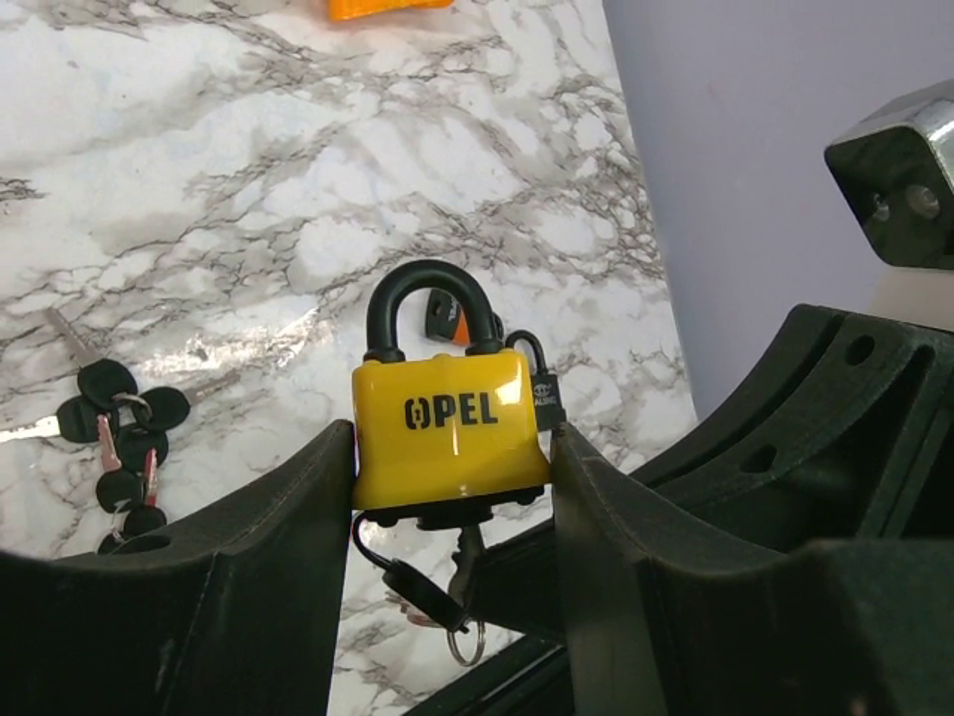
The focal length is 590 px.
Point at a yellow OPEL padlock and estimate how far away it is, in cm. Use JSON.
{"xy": [449, 448], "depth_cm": 13.4}
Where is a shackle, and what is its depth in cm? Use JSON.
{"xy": [419, 275], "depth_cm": 15.0}
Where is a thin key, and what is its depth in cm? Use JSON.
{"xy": [105, 376], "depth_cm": 32.1}
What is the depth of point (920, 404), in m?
0.121
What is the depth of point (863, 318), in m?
0.135
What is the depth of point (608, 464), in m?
0.113
